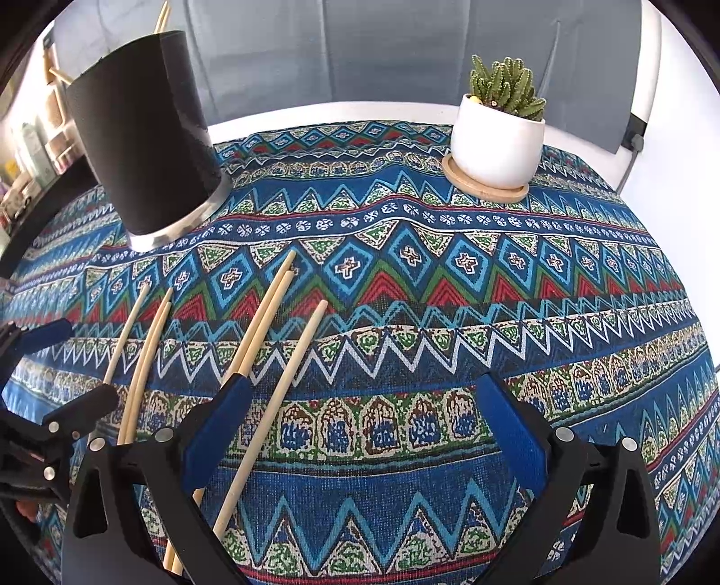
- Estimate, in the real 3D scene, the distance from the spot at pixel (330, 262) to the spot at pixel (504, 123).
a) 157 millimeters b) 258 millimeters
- a
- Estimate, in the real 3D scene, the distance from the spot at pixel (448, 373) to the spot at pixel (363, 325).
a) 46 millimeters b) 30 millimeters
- a
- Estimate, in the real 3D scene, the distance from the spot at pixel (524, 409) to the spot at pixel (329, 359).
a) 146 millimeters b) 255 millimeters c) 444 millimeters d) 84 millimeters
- d
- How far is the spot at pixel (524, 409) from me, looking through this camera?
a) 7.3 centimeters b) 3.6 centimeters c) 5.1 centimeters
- a
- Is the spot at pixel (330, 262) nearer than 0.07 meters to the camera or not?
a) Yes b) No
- b
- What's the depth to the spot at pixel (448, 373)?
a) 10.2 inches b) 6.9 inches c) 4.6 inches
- c
